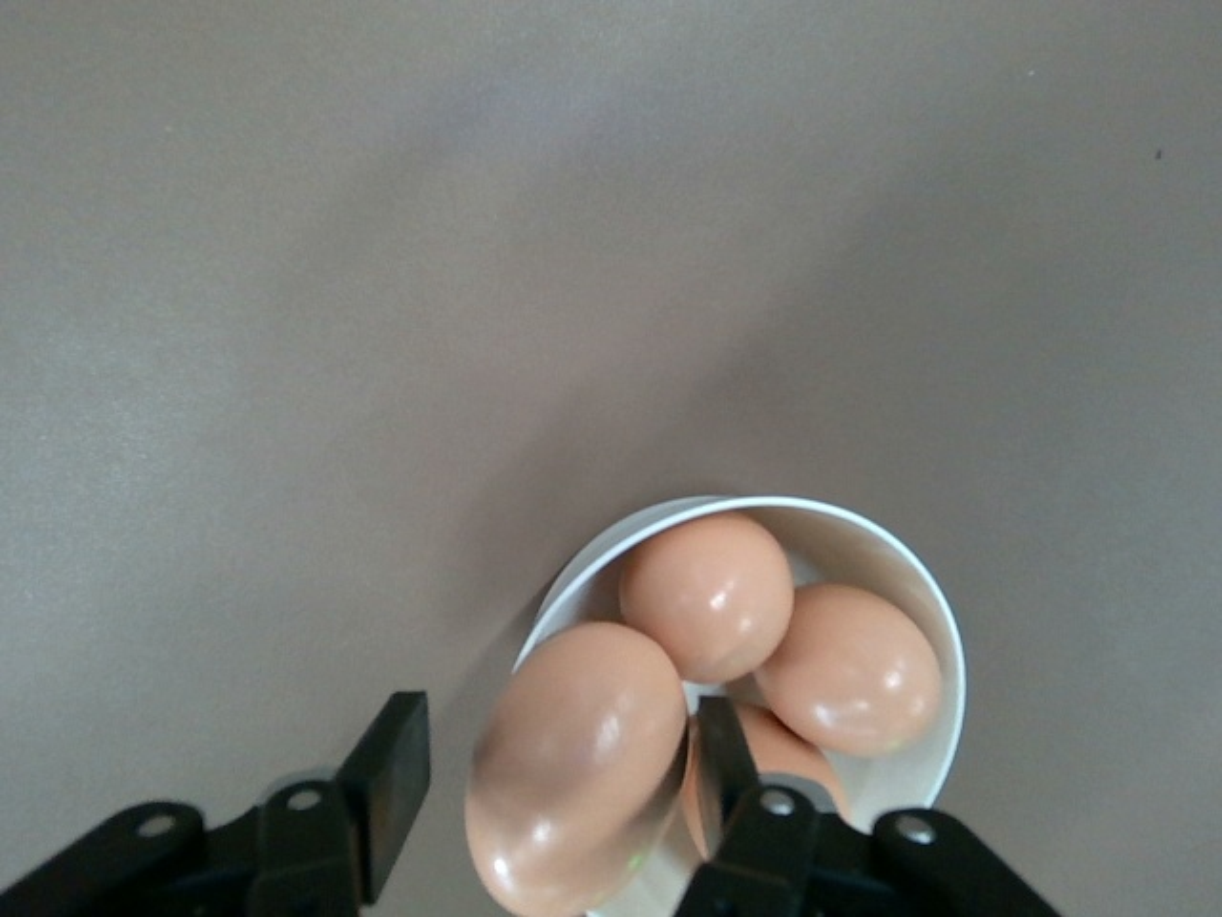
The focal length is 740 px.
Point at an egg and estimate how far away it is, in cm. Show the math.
Pixel: (707, 587)
Opposite edges: (656, 535), (771, 650)
Size in pixels = √((771 - 656)² + (650 - 535)²) = 163 px
Actual size ≈ 3.8 cm
Depth = focal length · actual size / size in pixels = 740 · 3.8 / 163 = 17.3 cm
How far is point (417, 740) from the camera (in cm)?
15.0
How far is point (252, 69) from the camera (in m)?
0.169
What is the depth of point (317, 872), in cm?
9.2
